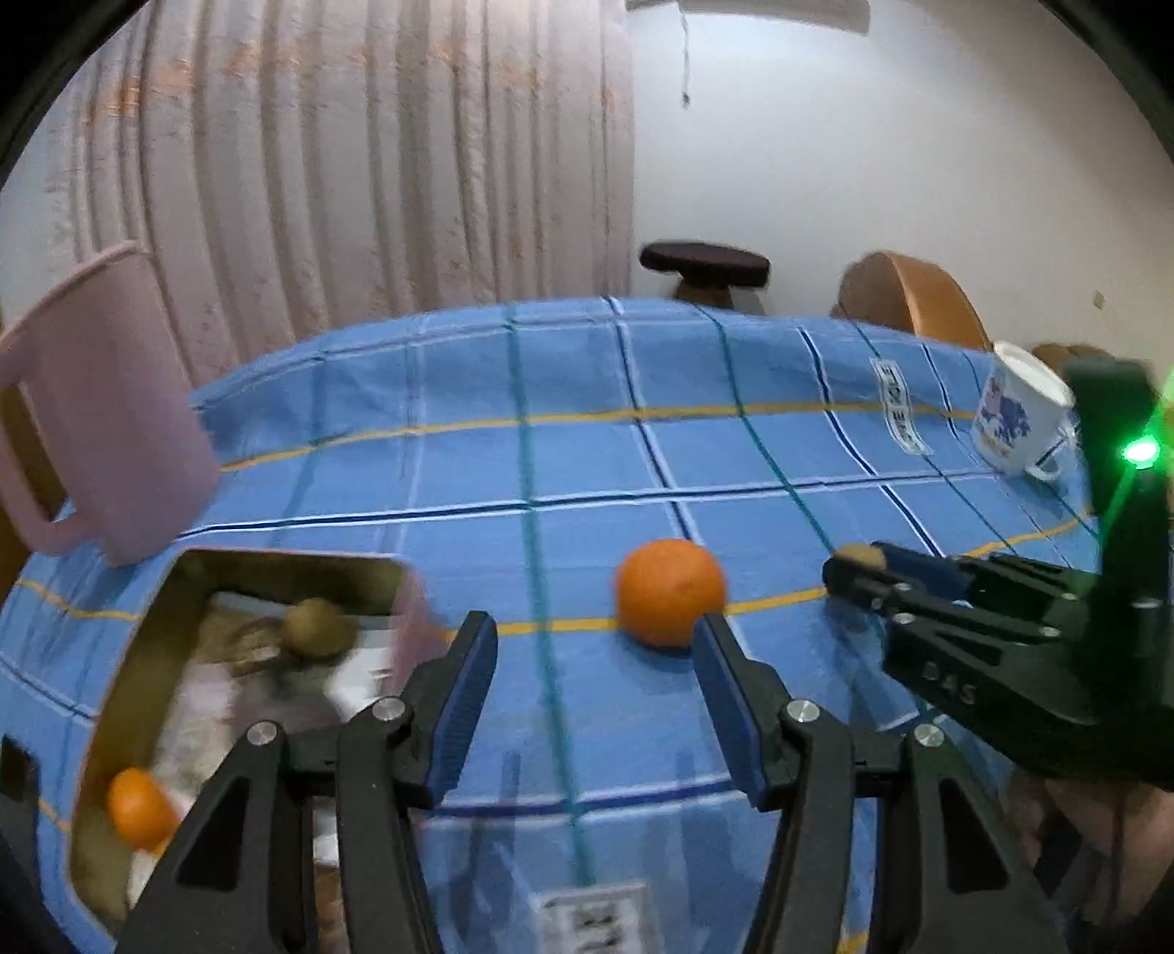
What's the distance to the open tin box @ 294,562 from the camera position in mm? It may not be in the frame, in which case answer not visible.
Approx. 162 mm
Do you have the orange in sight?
Yep
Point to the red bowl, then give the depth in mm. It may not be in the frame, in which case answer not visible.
not visible
